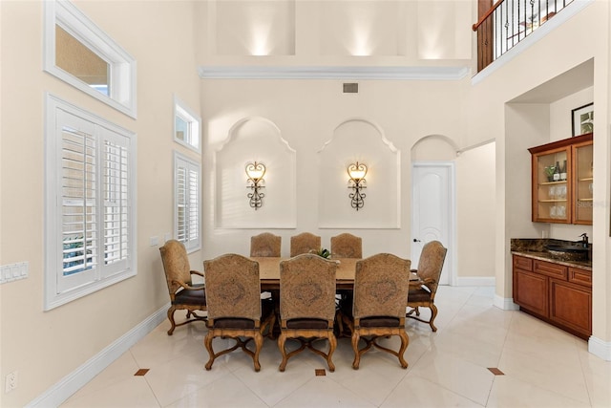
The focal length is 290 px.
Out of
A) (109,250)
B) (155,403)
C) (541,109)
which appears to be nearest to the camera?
(155,403)

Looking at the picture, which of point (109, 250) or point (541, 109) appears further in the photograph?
point (541, 109)

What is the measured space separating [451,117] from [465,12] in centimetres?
187

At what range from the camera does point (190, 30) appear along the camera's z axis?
4645 mm

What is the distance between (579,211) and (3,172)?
5592 mm

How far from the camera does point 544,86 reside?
3596 mm

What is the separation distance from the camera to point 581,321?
10.3ft

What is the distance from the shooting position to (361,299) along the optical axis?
2592 mm

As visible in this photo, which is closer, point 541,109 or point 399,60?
point 541,109

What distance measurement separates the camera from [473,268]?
214 inches

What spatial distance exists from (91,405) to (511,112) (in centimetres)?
582

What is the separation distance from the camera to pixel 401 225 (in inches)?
204

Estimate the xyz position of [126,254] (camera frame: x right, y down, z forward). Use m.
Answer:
(-1.89, 0.53, 3.01)

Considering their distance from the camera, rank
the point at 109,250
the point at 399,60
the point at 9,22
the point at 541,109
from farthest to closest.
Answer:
the point at 399,60
the point at 541,109
the point at 109,250
the point at 9,22

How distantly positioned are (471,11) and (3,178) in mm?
6725

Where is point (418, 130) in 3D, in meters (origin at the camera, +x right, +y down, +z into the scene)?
(2.08, -1.35, 5.24)

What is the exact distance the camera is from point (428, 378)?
2.50 m

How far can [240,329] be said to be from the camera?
260cm

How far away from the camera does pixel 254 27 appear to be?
5.33 metres

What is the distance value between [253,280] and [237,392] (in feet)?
2.90

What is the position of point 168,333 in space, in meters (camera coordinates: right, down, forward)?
(-1.61, 1.52, 3.35)

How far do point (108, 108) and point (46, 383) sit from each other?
2.31 meters

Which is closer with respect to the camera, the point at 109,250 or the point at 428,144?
the point at 109,250
